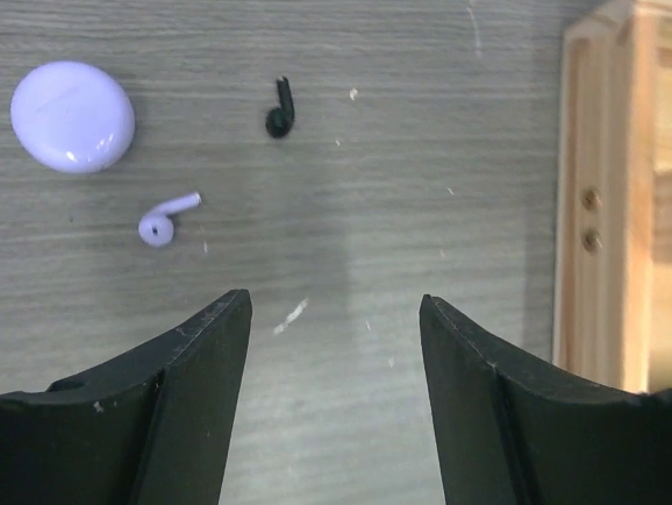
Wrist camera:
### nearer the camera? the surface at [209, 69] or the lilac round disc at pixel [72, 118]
the lilac round disc at pixel [72, 118]

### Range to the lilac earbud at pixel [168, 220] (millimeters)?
about 216 mm

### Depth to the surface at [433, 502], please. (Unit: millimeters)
about 254 mm

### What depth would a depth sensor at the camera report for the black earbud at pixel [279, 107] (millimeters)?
about 230 mm

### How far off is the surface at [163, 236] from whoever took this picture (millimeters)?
about 215 mm

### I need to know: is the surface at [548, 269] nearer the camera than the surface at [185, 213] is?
nope

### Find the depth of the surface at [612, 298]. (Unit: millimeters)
about 227 mm

